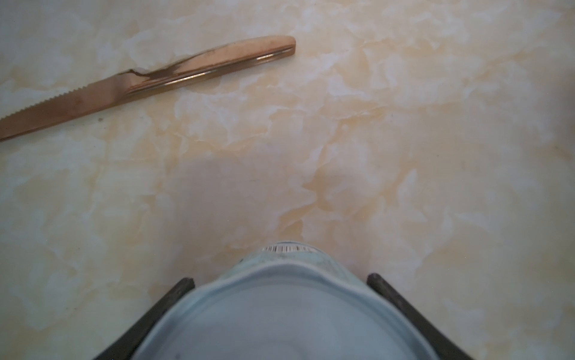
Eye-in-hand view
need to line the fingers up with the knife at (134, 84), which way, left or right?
left

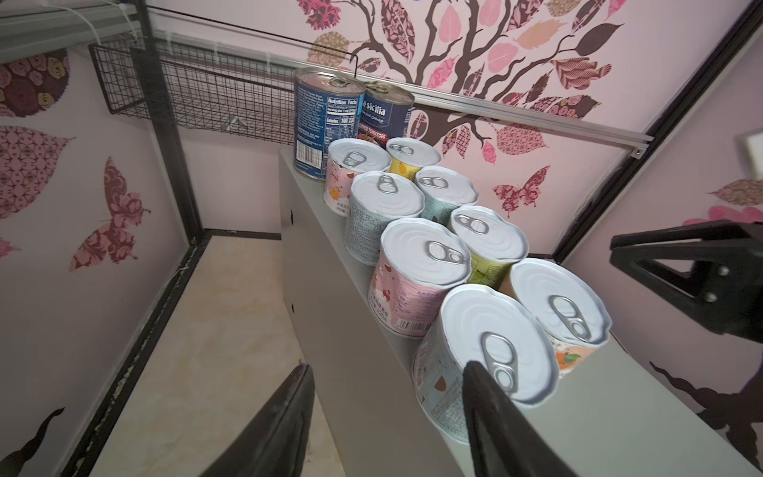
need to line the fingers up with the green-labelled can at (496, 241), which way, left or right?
right

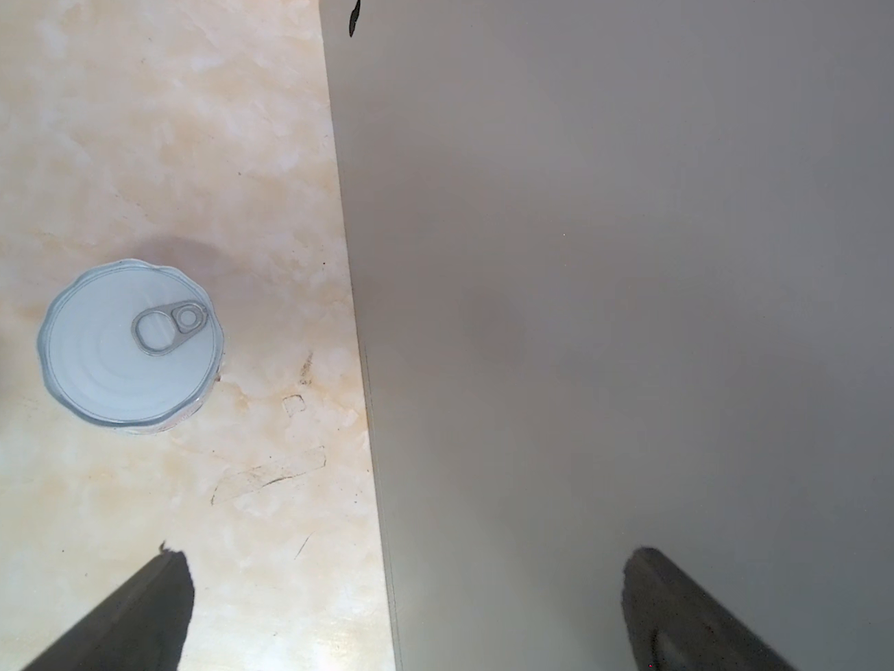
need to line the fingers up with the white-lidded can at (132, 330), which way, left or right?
left

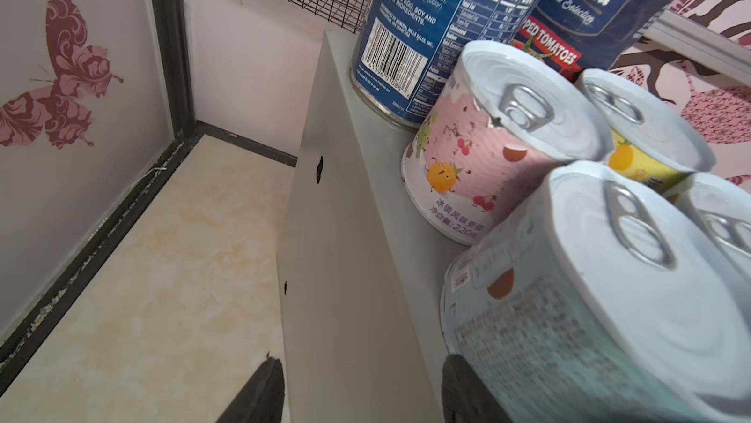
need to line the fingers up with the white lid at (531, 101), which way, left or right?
right

